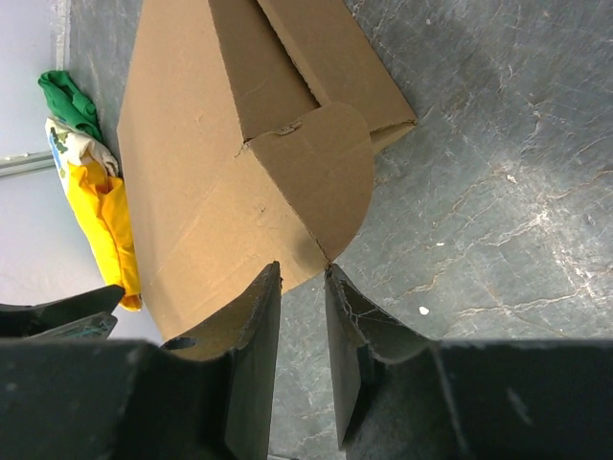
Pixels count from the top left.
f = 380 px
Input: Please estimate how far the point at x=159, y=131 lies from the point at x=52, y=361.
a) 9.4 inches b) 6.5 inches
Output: a
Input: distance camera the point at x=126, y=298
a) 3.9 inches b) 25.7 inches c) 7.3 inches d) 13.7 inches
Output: b
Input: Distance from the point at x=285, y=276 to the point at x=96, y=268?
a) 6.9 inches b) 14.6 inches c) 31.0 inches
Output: c
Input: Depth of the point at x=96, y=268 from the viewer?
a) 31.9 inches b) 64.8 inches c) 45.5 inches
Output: a
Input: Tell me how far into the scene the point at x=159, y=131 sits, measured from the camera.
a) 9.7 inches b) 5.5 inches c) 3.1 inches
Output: a
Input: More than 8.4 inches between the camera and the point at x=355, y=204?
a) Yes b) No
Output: b
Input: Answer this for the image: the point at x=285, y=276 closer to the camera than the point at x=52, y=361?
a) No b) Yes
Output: a
